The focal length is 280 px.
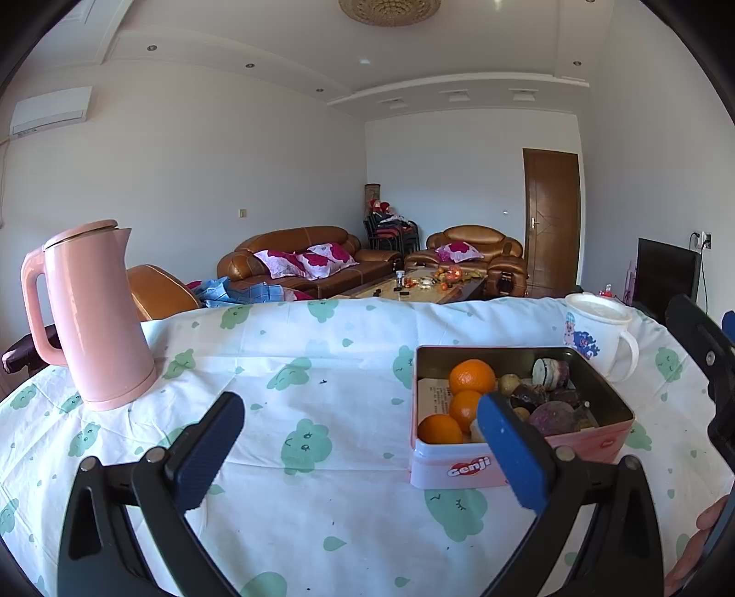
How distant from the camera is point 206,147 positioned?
2.101 meters

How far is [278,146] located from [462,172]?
268.9 cm

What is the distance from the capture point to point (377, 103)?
3.372 meters

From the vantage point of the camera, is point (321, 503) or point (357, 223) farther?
point (357, 223)

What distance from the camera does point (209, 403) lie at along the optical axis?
270 millimetres

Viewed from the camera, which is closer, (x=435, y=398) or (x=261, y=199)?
(x=435, y=398)

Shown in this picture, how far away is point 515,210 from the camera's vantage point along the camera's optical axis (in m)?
3.484

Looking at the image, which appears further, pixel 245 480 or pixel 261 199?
pixel 261 199

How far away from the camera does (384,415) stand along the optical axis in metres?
0.262

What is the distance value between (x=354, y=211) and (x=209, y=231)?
98.56 inches

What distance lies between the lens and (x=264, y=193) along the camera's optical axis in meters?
2.842

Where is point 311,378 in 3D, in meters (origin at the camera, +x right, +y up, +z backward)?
(-0.056, -0.075, -0.321)

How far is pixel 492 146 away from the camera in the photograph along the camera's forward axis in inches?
131.15

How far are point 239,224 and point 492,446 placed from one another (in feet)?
9.989

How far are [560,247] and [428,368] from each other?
4312 mm

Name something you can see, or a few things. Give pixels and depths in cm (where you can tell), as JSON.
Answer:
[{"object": "cloth-covered table", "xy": [299, 368], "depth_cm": 34.0}, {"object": "pink kettle", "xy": [97, 317]}, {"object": "pink tin box", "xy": [460, 469], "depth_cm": 16.2}, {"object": "white lidded mug", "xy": [597, 335], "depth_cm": 22.9}]

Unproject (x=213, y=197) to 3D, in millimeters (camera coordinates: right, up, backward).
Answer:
(-1429, 1152, -2328)

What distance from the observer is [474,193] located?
371.1cm
